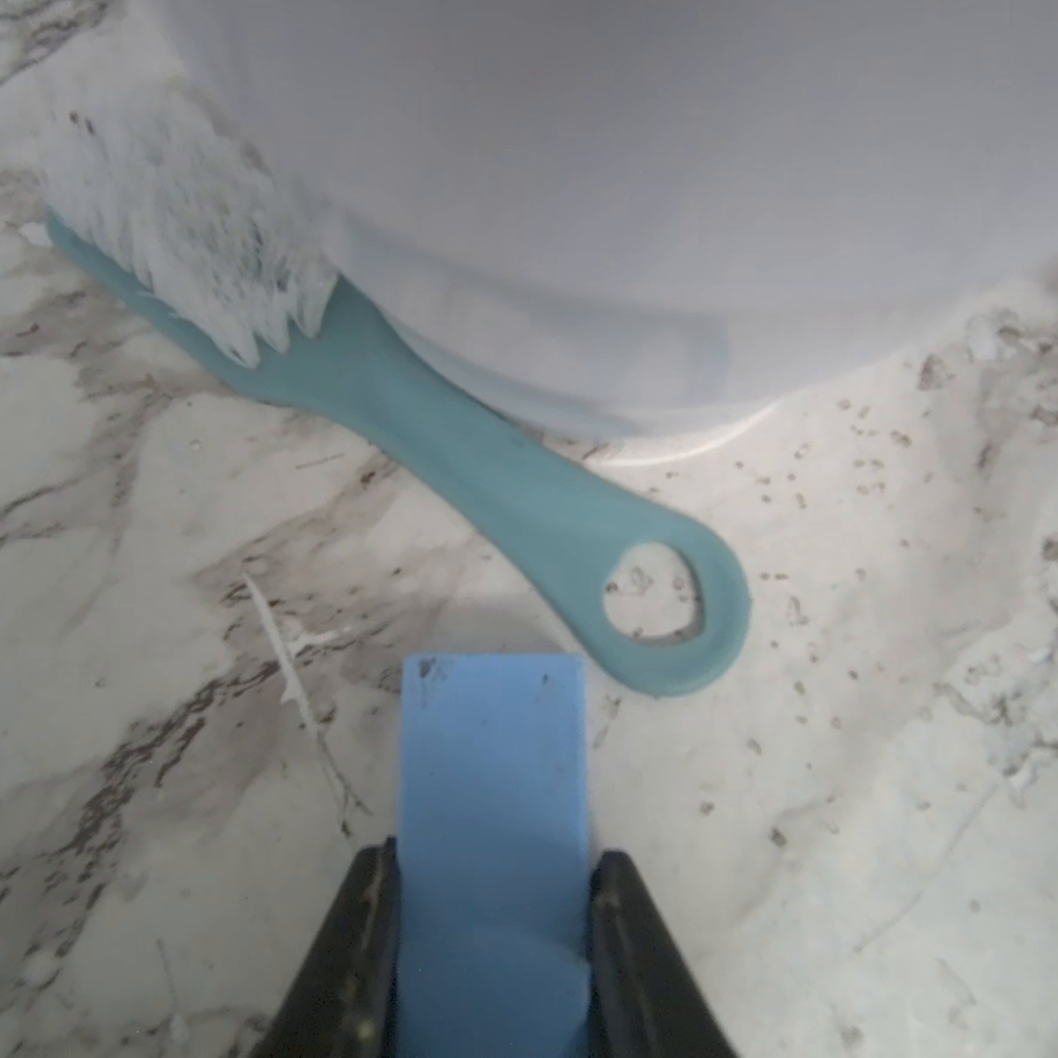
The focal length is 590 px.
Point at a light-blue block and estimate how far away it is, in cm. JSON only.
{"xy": [494, 828], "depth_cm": 8.0}
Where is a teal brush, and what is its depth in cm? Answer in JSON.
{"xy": [165, 200], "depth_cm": 11.1}
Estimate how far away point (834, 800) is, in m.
0.102
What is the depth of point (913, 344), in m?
0.116
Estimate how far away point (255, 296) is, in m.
0.108
